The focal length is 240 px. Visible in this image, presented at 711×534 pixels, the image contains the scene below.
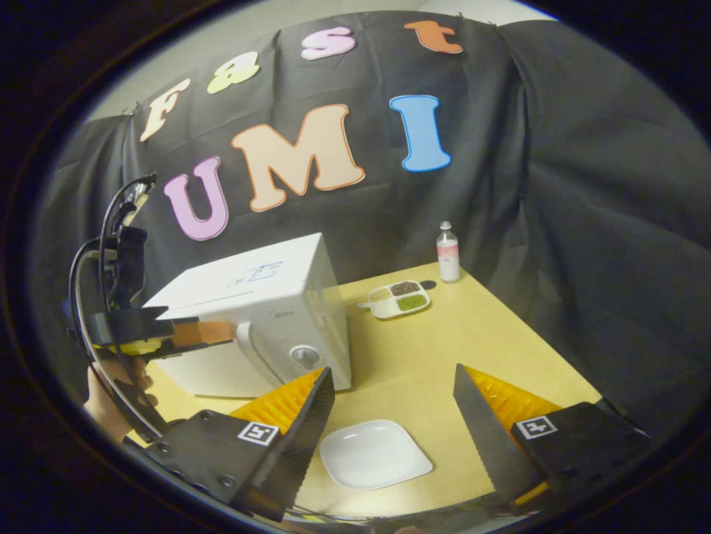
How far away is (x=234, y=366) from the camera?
0.325 meters

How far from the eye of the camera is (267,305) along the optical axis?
0.931 feet

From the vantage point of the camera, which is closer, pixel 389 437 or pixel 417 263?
pixel 389 437

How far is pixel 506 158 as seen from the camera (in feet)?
1.947

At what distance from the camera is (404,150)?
625mm

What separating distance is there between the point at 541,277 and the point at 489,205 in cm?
36.3

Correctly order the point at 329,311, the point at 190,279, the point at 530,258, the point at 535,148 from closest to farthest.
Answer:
the point at 329,311 < the point at 190,279 < the point at 535,148 < the point at 530,258

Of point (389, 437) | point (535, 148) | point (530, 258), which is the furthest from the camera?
point (530, 258)

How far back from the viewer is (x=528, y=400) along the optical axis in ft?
0.229

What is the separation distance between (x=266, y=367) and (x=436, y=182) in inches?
27.77

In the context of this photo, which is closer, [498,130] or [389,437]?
[389,437]

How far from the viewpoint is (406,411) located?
301 mm

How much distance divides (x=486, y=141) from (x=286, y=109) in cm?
64.2

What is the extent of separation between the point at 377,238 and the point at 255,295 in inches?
20.27

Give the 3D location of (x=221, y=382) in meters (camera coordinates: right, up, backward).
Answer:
(-0.270, -0.244, -0.351)

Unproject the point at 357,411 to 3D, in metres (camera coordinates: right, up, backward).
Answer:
(-0.006, -0.270, -0.326)

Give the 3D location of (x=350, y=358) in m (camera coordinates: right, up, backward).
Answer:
(-0.015, -0.214, -0.458)

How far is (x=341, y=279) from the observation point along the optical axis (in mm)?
794

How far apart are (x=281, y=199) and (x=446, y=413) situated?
0.721 meters

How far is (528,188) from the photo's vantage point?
2.001 feet

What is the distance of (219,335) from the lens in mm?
255

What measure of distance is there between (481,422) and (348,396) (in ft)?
1.139

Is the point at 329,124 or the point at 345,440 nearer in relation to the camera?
the point at 345,440
